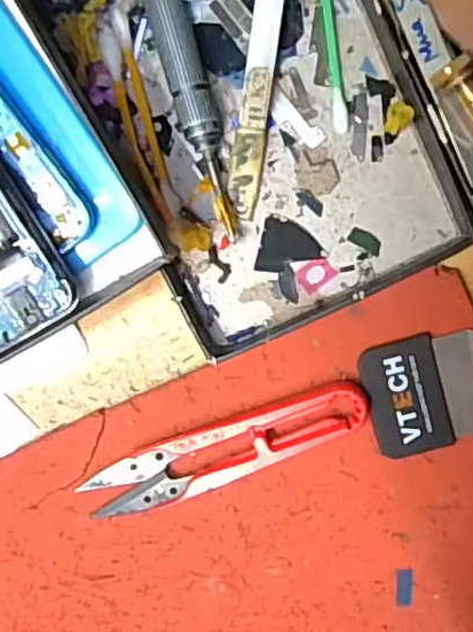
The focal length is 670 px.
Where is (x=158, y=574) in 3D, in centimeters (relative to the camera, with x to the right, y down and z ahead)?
(-2.9, 9.5, 24.6)

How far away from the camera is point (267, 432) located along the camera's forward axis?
0.773ft

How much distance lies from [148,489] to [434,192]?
0.14m

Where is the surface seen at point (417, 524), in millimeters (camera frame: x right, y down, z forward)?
(65, 75, 237)

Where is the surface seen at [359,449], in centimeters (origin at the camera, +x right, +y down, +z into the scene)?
(4.4, 4.7, 23.6)

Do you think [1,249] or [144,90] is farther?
[144,90]

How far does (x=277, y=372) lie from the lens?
23.6cm

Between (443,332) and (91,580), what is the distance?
6.17 inches

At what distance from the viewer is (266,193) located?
0.764 feet

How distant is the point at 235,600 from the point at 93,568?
0.05 metres

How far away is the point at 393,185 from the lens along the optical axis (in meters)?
0.23

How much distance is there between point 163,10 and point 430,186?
102mm

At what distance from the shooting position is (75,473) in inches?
9.70

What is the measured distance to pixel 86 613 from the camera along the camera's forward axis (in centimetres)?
25.0

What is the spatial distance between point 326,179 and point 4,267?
108mm

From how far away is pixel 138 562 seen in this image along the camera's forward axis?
0.25 meters

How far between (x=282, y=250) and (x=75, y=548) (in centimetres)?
13.3

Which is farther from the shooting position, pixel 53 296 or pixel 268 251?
pixel 268 251

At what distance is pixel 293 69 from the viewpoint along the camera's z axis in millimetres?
227

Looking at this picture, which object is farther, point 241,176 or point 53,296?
point 241,176

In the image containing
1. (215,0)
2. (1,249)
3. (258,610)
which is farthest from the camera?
(258,610)

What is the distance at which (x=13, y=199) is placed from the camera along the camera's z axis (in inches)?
7.73

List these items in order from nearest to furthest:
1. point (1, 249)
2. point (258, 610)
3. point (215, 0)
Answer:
point (1, 249) → point (215, 0) → point (258, 610)
